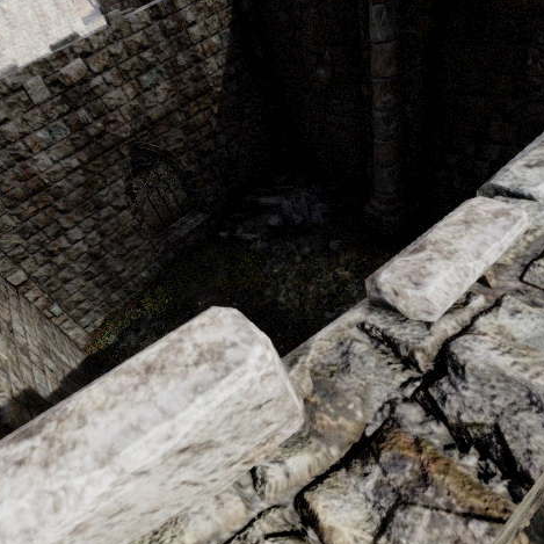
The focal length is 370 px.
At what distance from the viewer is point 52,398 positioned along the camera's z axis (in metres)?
6.77

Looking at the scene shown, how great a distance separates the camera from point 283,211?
11.2 metres

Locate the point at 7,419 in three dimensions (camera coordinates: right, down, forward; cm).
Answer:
(-340, 188, 458)

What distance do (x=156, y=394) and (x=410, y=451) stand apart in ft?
2.32

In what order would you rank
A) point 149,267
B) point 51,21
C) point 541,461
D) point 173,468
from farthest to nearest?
point 51,21 → point 149,267 → point 541,461 → point 173,468

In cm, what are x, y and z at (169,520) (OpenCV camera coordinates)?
(-25, 60, 93)

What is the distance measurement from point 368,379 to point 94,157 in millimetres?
9382

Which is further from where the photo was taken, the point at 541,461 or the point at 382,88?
the point at 382,88

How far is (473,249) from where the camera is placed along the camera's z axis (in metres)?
1.41

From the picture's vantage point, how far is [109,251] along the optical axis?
33.5 feet

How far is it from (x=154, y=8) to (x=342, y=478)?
33.0ft

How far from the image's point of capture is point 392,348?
130cm

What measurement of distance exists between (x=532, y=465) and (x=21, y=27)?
47.8 metres

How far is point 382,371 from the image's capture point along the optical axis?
4.12ft

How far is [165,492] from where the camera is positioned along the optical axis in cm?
86

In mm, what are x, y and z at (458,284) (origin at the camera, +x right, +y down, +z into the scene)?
(628, 36, 1352)

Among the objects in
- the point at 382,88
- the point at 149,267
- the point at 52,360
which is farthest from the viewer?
the point at 149,267

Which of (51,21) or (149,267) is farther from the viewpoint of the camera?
(51,21)

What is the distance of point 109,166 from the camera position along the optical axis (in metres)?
9.08

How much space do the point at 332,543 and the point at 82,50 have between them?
9.59 m

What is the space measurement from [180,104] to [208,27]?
2.03 meters

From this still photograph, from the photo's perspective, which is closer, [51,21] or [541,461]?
[541,461]

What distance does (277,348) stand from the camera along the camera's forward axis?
899 cm
